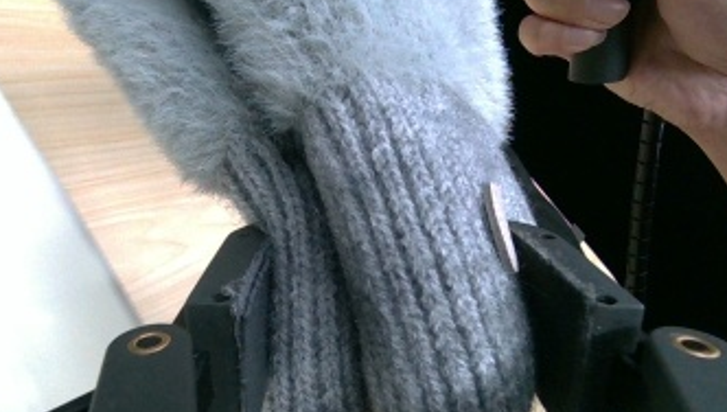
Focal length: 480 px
From where the camera stands, is the ribbed knit cuffs at (399, 327) or the point at (596, 73) closer? Answer in JSON.
=> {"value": "ribbed knit cuffs at (399, 327)"}
which is nearer, the point at (18, 202) or the point at (651, 380)
Answer in JSON.
=> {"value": "point at (651, 380)"}
Estimate the distance between the camera and the point at (393, 117). [millimetres] Answer in JSON.
=> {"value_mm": 85}
From the point at (644, 51), how far is the ribbed knit cuffs at (399, 327), in millimetres? Answer in JSON.
=> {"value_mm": 185}
Compute the depth of the point at (644, 51) in camera coordinates. [millimetres] Answer in JSON.
=> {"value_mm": 200}
Estimate the camera's range to the point at (469, 90). [millimetres] Answer in JSON.
=> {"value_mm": 99}
What depth does the camera see the point at (401, 161) at, in millimetres? Answer in JSON.
=> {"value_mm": 82}
